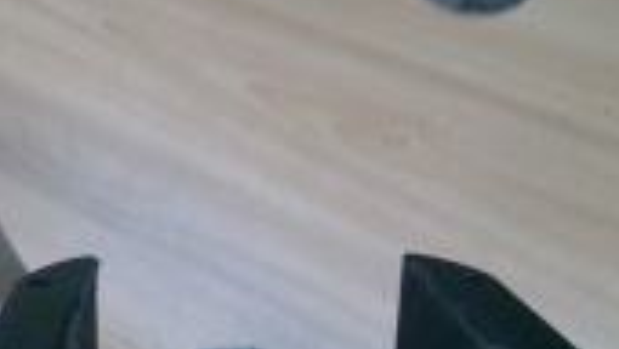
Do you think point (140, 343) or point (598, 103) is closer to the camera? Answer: point (140, 343)
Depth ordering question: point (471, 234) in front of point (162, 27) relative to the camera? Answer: yes
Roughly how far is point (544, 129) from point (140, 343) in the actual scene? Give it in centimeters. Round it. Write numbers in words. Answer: sixteen centimetres
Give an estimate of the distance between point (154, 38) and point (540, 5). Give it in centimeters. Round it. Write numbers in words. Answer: sixteen centimetres
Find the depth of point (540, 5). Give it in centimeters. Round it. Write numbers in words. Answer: thirty-five centimetres
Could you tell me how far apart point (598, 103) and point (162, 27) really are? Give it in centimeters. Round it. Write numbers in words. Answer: seventeen centimetres
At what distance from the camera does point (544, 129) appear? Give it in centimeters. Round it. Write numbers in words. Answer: thirty centimetres
